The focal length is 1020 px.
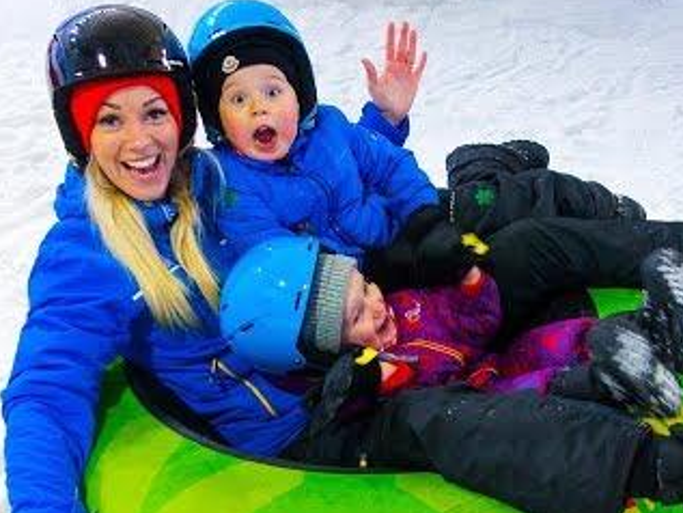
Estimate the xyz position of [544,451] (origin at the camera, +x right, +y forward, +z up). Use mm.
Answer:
(429, 2104, -412)

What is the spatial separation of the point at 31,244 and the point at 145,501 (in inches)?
111

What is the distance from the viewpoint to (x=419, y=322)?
9.19ft

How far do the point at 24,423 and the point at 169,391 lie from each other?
496 mm

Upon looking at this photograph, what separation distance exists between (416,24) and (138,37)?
510 cm

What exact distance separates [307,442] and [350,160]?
853 mm

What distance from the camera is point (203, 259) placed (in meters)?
2.50

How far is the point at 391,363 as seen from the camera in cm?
249

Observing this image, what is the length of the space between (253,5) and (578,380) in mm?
1264

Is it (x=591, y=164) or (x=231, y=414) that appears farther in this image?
(x=591, y=164)

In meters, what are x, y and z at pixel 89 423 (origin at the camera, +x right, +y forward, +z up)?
(-0.56, 2.31, -0.38)

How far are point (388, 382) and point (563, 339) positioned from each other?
1.84 ft

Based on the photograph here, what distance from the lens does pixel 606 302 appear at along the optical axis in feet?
9.49

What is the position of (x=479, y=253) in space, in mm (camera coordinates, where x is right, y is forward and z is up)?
(399, 2935, 10)

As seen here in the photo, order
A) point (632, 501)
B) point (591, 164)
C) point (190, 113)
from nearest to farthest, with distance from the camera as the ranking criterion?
1. point (632, 501)
2. point (190, 113)
3. point (591, 164)

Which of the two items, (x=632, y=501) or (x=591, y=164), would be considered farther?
(x=591, y=164)

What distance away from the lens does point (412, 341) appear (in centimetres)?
273

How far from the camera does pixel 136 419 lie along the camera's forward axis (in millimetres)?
2459

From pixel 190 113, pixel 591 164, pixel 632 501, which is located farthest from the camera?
pixel 591 164

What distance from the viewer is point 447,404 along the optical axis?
90.0 inches

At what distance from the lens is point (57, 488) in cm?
213

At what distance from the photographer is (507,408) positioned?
221 cm

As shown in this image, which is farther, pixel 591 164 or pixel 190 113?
pixel 591 164
